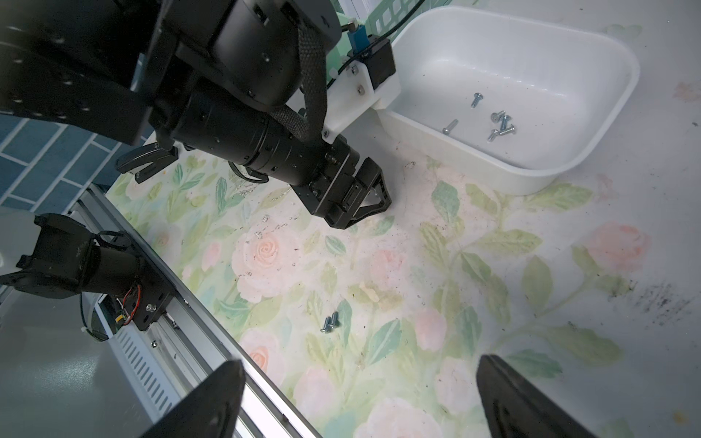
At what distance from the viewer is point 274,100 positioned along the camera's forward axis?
157 mm

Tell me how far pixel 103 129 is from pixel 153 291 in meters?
0.343

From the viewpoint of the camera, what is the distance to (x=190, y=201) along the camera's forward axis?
444 mm

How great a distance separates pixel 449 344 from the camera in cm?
25.3

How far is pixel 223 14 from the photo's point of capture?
12.3cm

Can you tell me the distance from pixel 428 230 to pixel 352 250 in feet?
0.319

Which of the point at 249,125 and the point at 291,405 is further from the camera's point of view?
the point at 291,405

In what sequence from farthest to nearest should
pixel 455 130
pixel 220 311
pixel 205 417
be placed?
pixel 220 311 > pixel 455 130 > pixel 205 417

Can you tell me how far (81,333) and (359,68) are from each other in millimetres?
593

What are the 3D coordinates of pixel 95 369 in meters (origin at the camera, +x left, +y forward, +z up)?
(0.404, 0.386, -0.210)

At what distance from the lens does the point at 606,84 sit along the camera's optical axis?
26.1 cm

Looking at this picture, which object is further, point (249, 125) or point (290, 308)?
point (290, 308)

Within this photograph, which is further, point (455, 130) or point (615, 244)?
point (455, 130)

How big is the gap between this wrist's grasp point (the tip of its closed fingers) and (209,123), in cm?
15.8

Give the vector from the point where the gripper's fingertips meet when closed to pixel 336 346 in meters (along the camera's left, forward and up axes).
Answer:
(0.018, 0.191, -0.081)

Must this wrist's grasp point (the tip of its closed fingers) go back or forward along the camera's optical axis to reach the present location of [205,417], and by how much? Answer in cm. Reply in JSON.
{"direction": "back", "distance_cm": 2.4}

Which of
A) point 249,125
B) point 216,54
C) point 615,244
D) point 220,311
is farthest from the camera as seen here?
point 220,311

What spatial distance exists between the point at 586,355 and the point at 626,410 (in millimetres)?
41

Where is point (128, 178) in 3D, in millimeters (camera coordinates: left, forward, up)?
(480, 528, 94)

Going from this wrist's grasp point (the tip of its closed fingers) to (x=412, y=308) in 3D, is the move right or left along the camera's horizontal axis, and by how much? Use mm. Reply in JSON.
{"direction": "right", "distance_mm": 66}

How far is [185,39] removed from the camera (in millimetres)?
125

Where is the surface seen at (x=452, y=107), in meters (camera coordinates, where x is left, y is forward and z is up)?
(-0.138, 0.340, 0.152)

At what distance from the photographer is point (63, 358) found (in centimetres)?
41.3

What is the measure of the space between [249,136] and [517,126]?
310 mm

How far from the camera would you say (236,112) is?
16.4 cm

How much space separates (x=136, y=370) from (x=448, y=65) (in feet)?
2.044

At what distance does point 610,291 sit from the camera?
0.748ft
